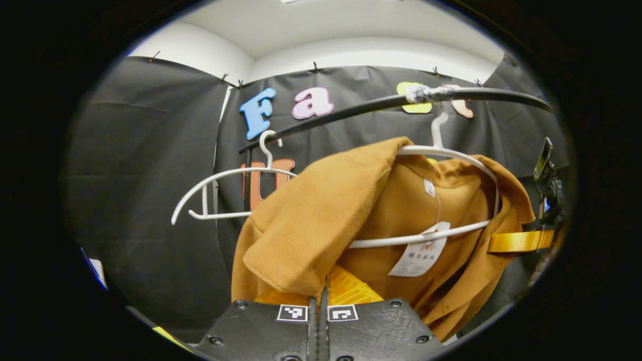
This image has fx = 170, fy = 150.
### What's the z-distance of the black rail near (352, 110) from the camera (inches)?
roughly 7.4 in

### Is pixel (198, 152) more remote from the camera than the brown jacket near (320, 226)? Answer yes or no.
yes

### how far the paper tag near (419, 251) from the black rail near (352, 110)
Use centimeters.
roughly 19.7 cm

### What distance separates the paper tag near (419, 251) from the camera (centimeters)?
roughly 13.8 cm

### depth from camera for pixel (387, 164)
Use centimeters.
roughly 11.9 cm

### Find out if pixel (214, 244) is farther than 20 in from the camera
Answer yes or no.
yes

